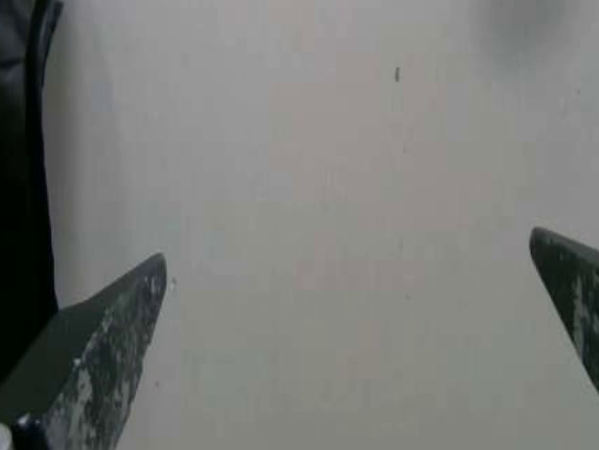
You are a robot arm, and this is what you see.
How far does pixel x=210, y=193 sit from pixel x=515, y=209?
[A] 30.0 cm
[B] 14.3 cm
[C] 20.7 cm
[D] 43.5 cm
A
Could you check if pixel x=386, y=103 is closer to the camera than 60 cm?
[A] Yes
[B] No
A
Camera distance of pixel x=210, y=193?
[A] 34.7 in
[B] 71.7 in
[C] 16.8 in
C
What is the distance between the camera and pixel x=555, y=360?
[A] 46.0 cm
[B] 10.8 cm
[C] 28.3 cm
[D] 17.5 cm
A
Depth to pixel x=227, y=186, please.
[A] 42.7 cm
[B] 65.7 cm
A
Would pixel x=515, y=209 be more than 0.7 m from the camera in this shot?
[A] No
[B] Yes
A
